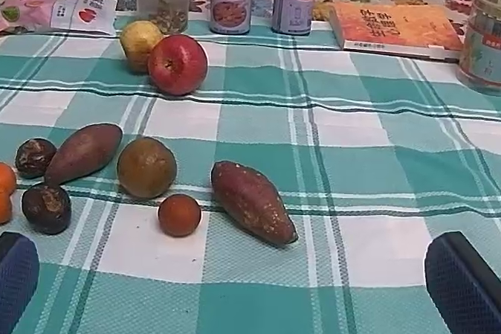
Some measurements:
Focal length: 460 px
Using a camera frame where z increases straight out from the lens, is the z value of the red apple smaller than that of the sweet potato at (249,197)?
(A) yes
(B) no

(B) no

If you scatter-plot the objects' pixel coordinates on matplotlib's default y-up axes without inverting them, which of the red apple or the sweet potato is plotted higher?
(A) the red apple
(B) the sweet potato

(B) the sweet potato

Viewed upside down, would the sweet potato look lower in the photo than the red apple?
(A) no
(B) yes

(A) no

